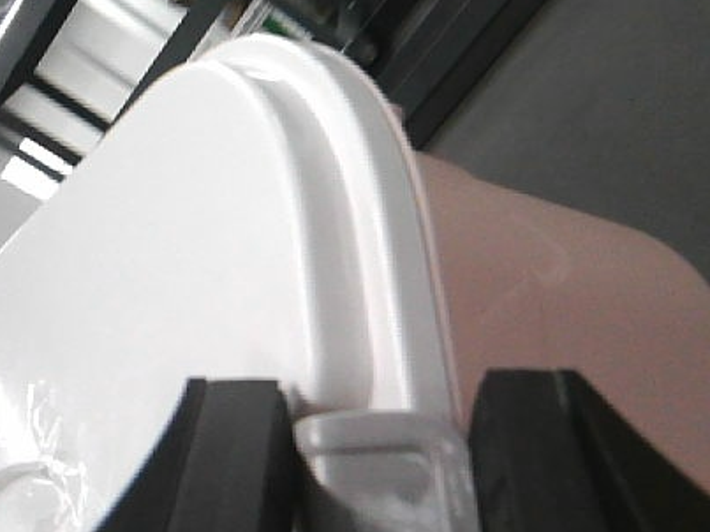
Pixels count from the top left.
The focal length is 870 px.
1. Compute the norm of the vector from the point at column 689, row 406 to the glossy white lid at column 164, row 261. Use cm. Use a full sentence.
The actual distance between the point at column 689, row 406 and the glossy white lid at column 164, row 261 is close to 12.0 cm.
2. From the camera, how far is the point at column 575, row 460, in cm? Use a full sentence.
The estimated depth of the point at column 575, row 460 from the camera is 9.2 cm.
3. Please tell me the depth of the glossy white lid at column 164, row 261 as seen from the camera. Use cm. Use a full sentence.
Along the camera's viewing axis, the glossy white lid at column 164, row 261 is 17.3 cm out.
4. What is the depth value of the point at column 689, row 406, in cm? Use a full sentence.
From where the picture was taken, the point at column 689, row 406 is about 19.8 cm away.
